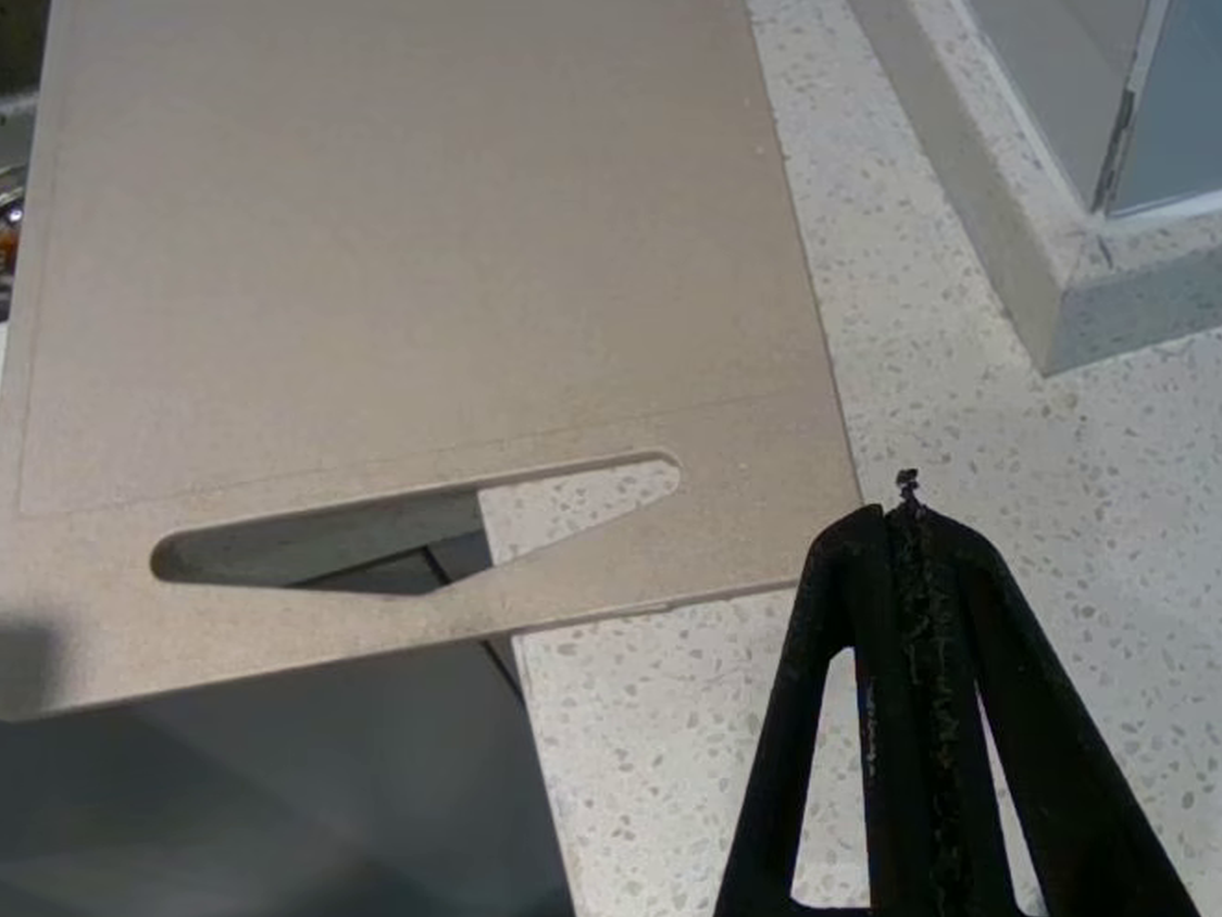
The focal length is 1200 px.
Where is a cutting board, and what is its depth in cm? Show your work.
Pixel: (415, 267)
Endpoints: (11, 325), (787, 191)
Span in pixels = √((787 - 11)² + (325 - 191)²) = 787 px
Physical span ≈ 24.6 cm
Distance from the camera = focal length × physical span / span in pixels = 1200 × 24.6 / 787 = 37.5 cm
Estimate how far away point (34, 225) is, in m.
0.385
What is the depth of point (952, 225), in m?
0.371
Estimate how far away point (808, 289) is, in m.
0.361
